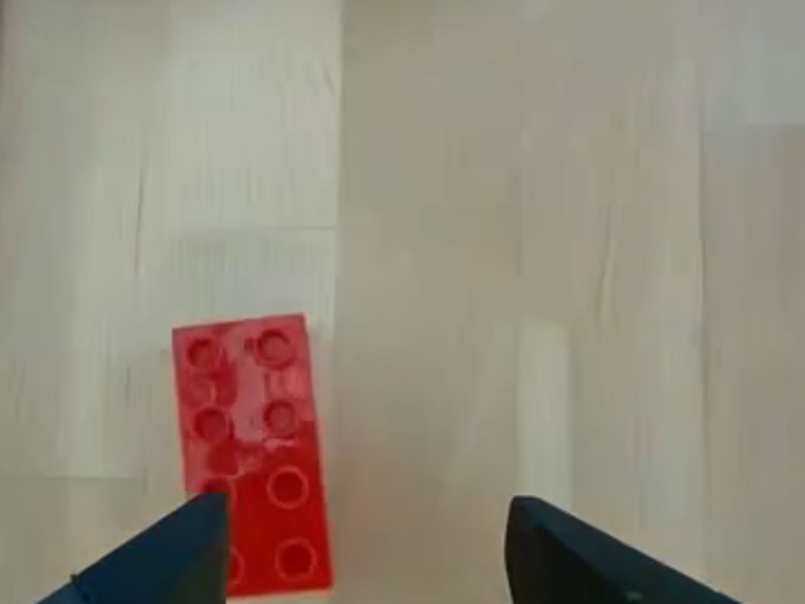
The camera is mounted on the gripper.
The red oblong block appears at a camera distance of seventeen centimetres.
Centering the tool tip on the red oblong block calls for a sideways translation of two centimetres left.
